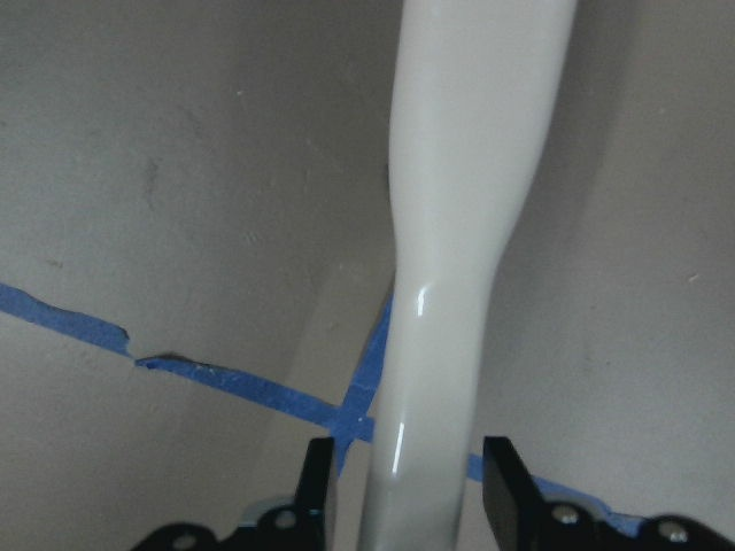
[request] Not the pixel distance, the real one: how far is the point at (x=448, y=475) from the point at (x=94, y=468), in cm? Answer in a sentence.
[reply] From the point at (x=448, y=475) to the point at (x=94, y=468) it is 14.7 centimetres.
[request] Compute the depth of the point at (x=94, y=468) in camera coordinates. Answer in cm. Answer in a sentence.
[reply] The range from the camera to the point at (x=94, y=468) is 19.9 centimetres.
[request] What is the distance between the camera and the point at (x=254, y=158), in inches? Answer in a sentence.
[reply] Relative to the camera, the point at (x=254, y=158) sits at a depth of 6.8 inches.
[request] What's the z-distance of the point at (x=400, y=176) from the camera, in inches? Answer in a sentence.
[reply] The range from the camera to the point at (x=400, y=176) is 4.6 inches.
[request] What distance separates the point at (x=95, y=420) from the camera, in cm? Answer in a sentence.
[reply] Along the camera's viewing axis, the point at (x=95, y=420) is 19.4 centimetres out.
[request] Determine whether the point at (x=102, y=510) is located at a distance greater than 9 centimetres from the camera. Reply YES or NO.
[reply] YES
